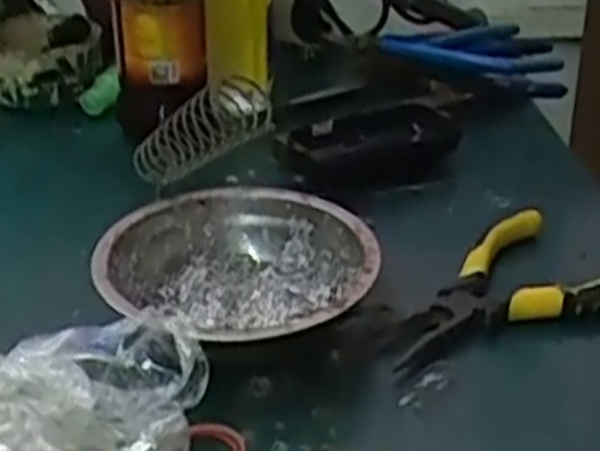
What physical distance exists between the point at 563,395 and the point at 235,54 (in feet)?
1.12

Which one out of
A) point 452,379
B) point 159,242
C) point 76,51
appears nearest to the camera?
point 452,379

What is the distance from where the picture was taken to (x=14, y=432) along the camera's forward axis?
0.930 ft

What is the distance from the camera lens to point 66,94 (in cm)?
64.1

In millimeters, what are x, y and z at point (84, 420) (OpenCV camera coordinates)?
(-79, 72, 350)

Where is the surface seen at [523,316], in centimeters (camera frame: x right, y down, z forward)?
(10.4, 4.2, 43.7)

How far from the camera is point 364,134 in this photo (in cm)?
57.6

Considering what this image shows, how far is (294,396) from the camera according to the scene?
0.41 metres

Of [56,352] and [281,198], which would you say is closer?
[56,352]

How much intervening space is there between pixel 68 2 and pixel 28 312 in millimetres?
304

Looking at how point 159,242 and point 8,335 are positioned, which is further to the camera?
point 8,335

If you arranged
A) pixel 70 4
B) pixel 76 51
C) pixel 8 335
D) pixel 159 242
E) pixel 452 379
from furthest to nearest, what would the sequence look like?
pixel 70 4
pixel 76 51
pixel 8 335
pixel 159 242
pixel 452 379

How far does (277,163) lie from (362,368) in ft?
0.60

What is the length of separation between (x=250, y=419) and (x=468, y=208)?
0.20m

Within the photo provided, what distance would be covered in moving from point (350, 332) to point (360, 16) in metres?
0.32

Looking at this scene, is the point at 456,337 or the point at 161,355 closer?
the point at 161,355

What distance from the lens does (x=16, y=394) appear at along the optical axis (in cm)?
35.7

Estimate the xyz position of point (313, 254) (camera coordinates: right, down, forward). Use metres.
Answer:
(0.007, 0.014, 0.464)

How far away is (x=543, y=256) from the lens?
49.2 cm

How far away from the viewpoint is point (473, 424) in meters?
0.39

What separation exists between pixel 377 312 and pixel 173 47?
0.741ft

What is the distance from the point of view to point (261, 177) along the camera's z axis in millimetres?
573

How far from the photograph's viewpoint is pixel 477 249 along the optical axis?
1.503 feet
